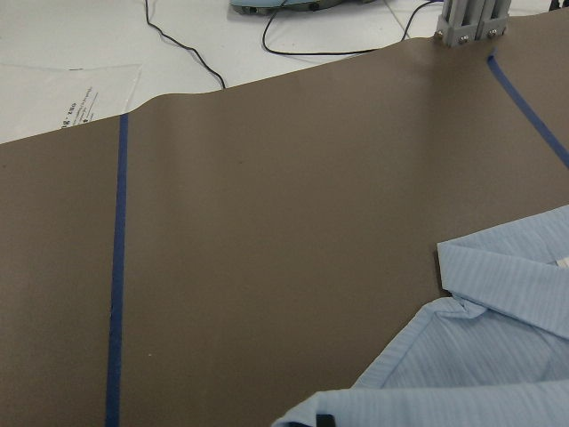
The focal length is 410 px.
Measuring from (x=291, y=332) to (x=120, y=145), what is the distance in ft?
0.913

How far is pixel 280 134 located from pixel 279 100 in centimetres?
5.3

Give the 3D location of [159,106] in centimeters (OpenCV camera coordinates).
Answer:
(-14.0, -12.3, 46.3)

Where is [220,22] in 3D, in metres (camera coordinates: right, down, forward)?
(-0.115, -0.348, 0.745)

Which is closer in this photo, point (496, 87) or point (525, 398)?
point (525, 398)

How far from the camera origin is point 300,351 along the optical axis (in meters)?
0.294

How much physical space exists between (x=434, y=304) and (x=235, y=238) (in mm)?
167

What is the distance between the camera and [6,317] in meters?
0.343

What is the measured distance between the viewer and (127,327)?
0.323 metres

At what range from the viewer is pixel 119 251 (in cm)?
36.5

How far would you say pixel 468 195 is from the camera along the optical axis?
0.350 metres

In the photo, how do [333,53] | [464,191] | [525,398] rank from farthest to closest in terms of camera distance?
[333,53]
[464,191]
[525,398]

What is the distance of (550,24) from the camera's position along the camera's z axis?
46.0cm

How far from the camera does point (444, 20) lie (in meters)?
0.442

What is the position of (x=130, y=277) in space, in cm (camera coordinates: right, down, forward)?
(-13.0, 5.2, 34.8)

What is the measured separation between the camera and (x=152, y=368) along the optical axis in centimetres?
30.1

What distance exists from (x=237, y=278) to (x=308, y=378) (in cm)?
9.5

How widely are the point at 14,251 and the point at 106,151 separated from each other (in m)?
0.131

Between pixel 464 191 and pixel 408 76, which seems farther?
pixel 408 76

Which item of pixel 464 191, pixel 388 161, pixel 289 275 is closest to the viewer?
pixel 289 275

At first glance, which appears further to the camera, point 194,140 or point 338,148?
point 194,140

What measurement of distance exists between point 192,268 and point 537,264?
0.877 ft

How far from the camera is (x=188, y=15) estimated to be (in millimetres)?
774
